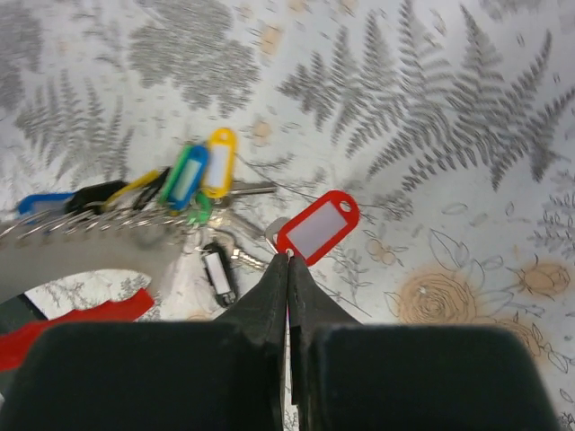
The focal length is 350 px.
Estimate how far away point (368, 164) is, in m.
0.21
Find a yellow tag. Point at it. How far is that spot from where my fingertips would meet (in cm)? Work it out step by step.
Where the fingertips would meet: at (289, 263), depth ~ 14.9 cm
Yellow tag: at (216, 181), depth ~ 24.6 cm
Forward = object depth - fingertip depth = 24.6 - 14.9 = 9.7 cm
Right of the fingertips ~ -5.1 cm
Down from the fingertips ~ -4.5 cm
Straight-line distance = sqrt(forward**2 + right**2 + down**2) = sqrt(9.7**2 + (-5.1)**2 + (-4.5)**2) = 11.8 cm
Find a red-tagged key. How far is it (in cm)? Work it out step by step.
Pixel: (324, 224)
Opposite edges: (304, 211), (333, 246)
Size in pixels = sqrt((333 - 304)**2 + (246 - 211)**2) = 45 px
Actual size ~ 2.1 cm
Distance = focal length * actual size / size in pixels = 350 * 2.1 / 45 = 16.3 cm
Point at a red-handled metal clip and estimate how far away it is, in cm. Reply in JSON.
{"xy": [16, 343], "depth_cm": 18.3}
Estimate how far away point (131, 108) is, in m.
0.28
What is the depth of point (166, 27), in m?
0.26
